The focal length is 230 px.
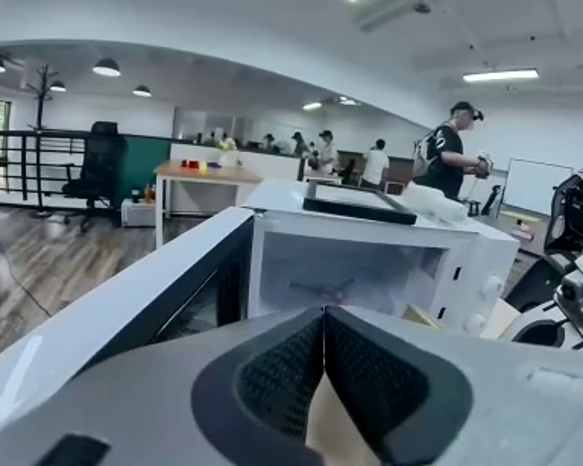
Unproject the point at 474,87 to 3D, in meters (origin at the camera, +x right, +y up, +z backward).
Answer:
(3.915, 3.050, -3.361)

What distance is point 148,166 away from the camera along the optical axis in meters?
2.554

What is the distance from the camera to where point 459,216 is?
29.4cm

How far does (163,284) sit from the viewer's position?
12.6 cm

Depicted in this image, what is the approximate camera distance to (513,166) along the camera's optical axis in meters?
3.128

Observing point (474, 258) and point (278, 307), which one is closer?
point (474, 258)

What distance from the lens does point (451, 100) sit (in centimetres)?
385.5

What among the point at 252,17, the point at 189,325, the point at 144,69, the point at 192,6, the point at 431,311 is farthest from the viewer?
the point at 144,69

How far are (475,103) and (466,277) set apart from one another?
18.166 ft

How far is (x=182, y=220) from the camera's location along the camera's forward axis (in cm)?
292.1

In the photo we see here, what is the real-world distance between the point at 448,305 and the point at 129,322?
0.441 meters

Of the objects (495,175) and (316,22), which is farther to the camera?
(495,175)

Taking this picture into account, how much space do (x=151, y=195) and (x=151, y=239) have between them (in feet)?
1.790

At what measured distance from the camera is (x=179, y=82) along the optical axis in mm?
3389

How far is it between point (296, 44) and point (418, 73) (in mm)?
2689

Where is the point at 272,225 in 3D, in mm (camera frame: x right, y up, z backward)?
(-24, 9, -295)

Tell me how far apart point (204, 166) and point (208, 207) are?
2.889 feet

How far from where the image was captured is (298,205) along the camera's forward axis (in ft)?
1.035

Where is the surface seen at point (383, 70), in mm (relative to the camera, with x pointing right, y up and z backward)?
(1575, 2851, -3198)

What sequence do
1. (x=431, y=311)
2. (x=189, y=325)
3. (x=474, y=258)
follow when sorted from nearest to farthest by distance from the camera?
(x=189, y=325)
(x=474, y=258)
(x=431, y=311)

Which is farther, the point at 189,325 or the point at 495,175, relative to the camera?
the point at 495,175

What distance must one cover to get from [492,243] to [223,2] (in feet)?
11.843

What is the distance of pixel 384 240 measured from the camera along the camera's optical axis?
299 millimetres
